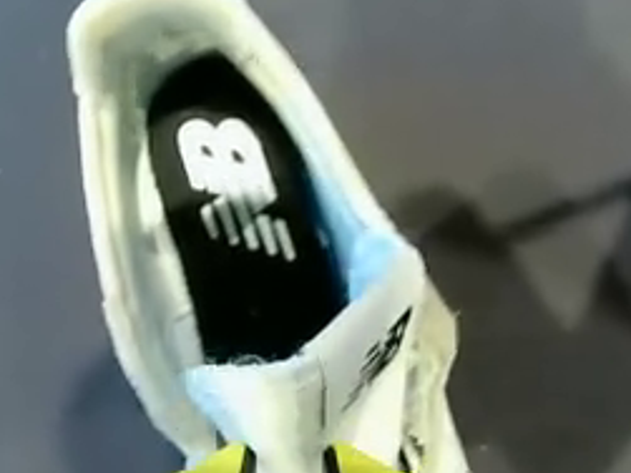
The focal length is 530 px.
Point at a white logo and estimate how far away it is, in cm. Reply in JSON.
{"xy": [222, 154], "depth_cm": 19.2}
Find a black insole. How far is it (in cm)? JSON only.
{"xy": [250, 235], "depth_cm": 19.2}
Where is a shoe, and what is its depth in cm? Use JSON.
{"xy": [277, 318], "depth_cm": 19.6}
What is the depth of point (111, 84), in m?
0.139
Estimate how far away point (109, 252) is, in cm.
14.6
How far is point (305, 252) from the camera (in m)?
0.190
